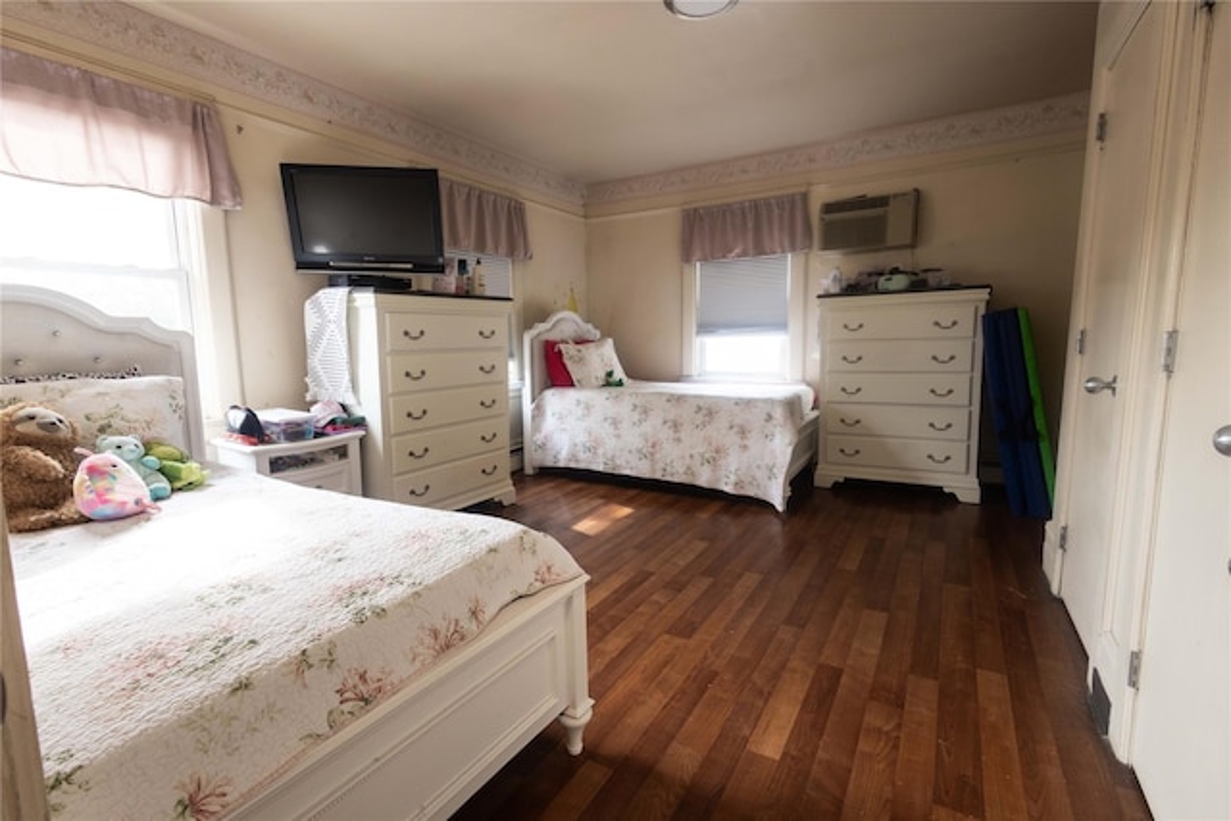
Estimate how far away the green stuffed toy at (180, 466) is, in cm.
175.5
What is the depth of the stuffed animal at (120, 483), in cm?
149.5
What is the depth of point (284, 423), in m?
2.445
